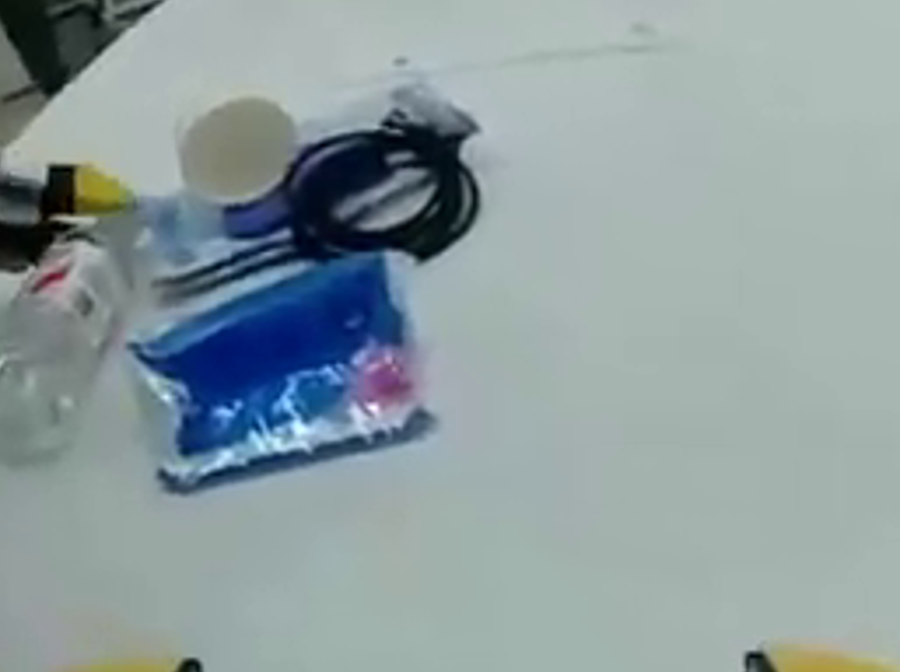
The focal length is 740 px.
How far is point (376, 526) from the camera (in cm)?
28.8
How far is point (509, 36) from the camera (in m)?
0.606
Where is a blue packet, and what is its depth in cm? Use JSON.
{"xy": [295, 372], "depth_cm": 33.3}
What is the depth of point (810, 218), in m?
0.353
